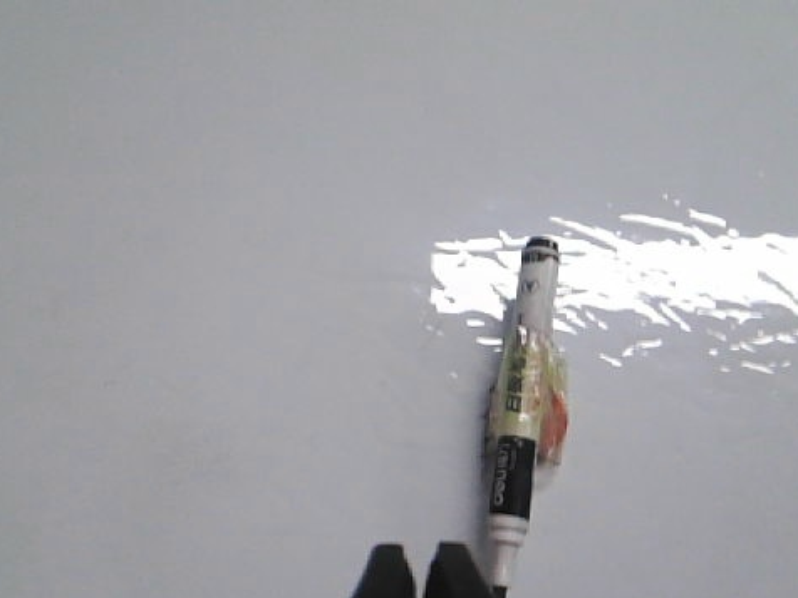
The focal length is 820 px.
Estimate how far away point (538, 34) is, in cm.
39.4
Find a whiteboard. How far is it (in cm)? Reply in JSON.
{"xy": [200, 247], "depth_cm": 34.5}
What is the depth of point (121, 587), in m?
0.292
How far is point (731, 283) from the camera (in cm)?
35.3
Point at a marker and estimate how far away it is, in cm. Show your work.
Location: (520, 401)
Endpoints: (491, 415), (541, 423)
Size in the image = √((541 - 491)² + (423 - 415)²) = 51 px
Physical size ≈ 1.9 cm
Depth = focal length · physical size / size in the image = 820 · 1.9 / 51 = 30.5 cm
